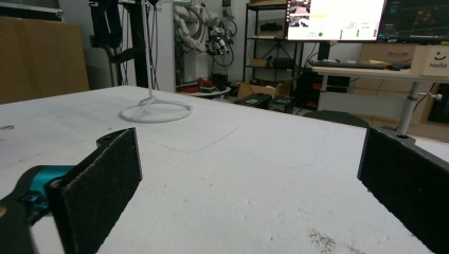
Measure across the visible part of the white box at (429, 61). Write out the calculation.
Actual size ~ 14.5 cm
Edge pixels: (429, 46), (429, 75)
Apparent size = 75 - 46 = 29 px
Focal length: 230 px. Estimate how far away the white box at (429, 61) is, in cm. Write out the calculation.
Distance from the camera = focal length * actual size / apparent size = 230 * 14.5 / 29 = 115.0 cm
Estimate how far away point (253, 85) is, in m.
2.849
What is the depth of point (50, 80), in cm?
160.5
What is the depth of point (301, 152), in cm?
30.1
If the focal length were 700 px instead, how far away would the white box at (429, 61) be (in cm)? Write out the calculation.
Distance from the camera = focal length * actual size / apparent size = 700 * 14.5 / 29 = 350.0 cm
